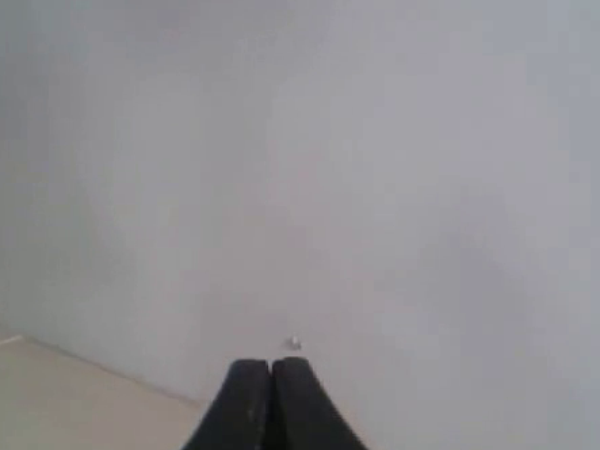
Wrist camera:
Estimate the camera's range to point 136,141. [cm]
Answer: 88.8
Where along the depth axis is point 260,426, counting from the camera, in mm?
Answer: 92
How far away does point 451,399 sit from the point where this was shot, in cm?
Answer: 70.5
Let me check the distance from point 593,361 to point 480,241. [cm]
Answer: 14.4
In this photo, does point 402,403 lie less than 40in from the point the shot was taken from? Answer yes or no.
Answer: yes
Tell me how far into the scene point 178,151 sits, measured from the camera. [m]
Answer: 0.850
